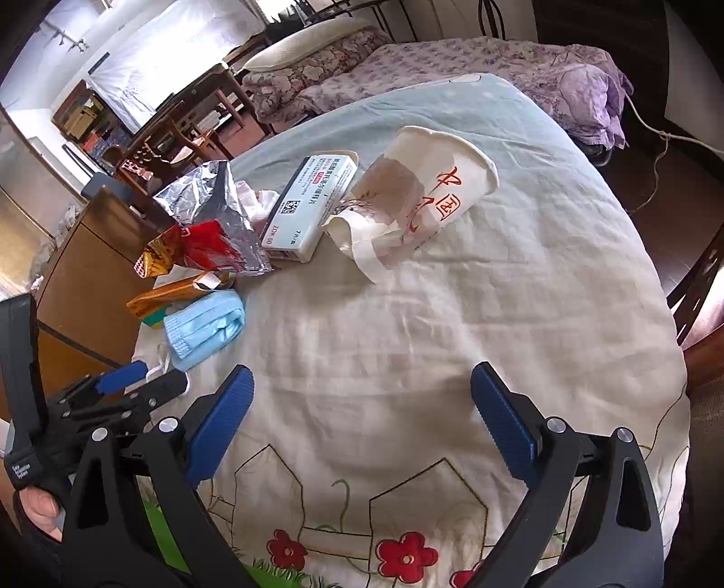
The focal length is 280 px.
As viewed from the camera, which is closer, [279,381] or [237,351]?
[279,381]

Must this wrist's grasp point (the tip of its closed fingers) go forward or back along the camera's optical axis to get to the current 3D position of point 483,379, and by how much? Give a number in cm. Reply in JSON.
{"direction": "back", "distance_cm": 3.2}

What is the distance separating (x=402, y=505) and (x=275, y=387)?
0.315 ft

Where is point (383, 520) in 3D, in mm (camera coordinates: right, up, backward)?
(9, -105, -95)

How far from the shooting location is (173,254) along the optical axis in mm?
163

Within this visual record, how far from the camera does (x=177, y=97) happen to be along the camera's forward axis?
1246 mm

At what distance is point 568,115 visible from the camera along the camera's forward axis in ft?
1.14

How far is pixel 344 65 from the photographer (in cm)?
108.5

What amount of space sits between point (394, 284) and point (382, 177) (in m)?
0.06

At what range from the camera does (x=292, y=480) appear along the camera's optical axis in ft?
0.39

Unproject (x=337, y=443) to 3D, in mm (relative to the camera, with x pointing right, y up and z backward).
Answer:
(-13, -75, -122)

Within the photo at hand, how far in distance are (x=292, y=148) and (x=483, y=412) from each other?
1.026 feet

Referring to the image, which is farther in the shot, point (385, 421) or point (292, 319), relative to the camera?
point (292, 319)

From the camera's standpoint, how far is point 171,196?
0.434 ft

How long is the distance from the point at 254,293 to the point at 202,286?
0.04m

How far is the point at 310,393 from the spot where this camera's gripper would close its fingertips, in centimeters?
3.7

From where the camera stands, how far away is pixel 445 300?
0.454ft

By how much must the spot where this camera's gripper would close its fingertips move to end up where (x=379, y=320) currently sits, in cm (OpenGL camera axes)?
(0.7, 2.1, -1.8)

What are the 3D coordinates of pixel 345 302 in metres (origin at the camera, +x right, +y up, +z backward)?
(-0.011, -0.007, -0.161)

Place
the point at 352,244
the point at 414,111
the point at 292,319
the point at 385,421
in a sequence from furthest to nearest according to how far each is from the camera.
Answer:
the point at 414,111 > the point at 292,319 > the point at 352,244 > the point at 385,421

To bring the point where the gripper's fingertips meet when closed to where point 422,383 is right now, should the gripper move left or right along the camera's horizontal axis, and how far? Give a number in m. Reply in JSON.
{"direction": "right", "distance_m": 0.026}

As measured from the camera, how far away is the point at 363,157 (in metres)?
0.23

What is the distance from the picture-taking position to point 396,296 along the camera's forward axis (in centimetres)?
15.0

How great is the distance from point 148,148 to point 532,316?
1.48 metres

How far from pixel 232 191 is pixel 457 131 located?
181 mm

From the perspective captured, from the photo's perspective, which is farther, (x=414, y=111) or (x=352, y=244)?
(x=414, y=111)

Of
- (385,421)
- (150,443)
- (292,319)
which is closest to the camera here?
(150,443)
